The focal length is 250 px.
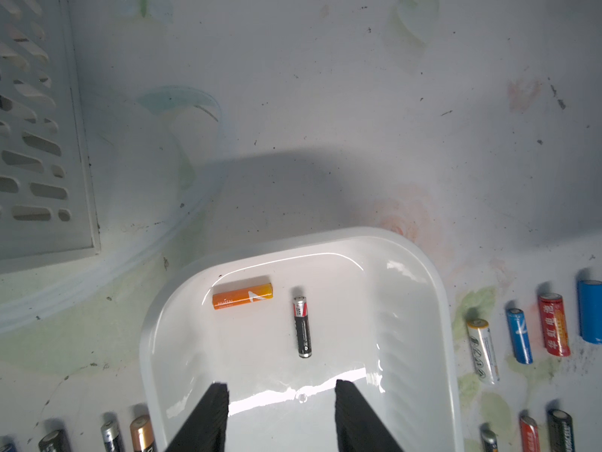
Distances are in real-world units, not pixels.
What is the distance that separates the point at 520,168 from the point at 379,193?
0.387ft

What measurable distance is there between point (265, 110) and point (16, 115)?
13.7 centimetres

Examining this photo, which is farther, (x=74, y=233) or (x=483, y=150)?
(x=483, y=150)

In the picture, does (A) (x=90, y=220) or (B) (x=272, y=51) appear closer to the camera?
(A) (x=90, y=220)

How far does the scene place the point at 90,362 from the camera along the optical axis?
0.557ft

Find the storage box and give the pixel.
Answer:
(408, 313)

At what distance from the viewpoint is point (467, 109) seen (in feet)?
0.687

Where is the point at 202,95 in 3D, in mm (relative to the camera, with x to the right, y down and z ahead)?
(-69, -84, 176)

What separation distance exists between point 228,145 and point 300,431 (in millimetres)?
212

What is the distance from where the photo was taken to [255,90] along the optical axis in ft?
0.597

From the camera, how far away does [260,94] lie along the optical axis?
183 mm

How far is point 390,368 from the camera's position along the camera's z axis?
203 millimetres

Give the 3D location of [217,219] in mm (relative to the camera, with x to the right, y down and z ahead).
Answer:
(-61, -4, 179)

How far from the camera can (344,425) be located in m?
0.077

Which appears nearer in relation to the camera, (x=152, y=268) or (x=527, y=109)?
(x=152, y=268)

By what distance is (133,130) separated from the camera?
169 mm

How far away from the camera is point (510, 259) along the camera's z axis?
0.722ft

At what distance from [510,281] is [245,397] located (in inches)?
9.10
